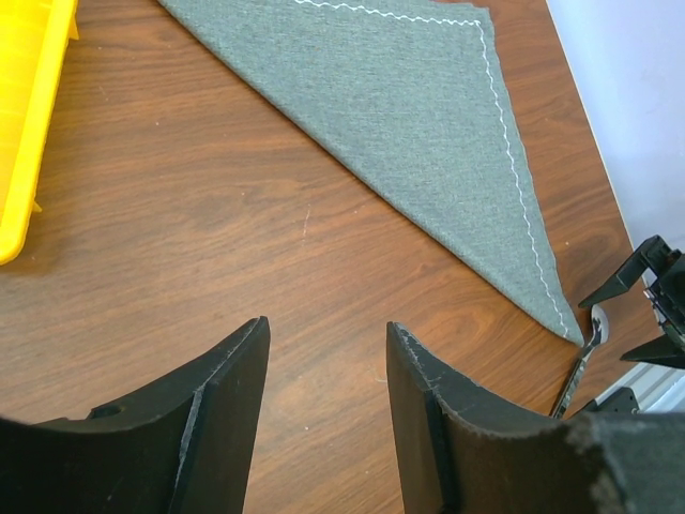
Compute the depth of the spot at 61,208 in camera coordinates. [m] Roughly 0.325 m from the viewpoint.
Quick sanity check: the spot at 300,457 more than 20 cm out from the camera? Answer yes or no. Yes
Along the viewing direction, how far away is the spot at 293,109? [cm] Around 41.5 cm.
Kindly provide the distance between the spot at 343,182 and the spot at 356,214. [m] Around 0.037 m, point to point.
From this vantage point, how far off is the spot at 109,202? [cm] Around 34.0 cm.
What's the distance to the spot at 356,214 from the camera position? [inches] It's about 17.4 in away.
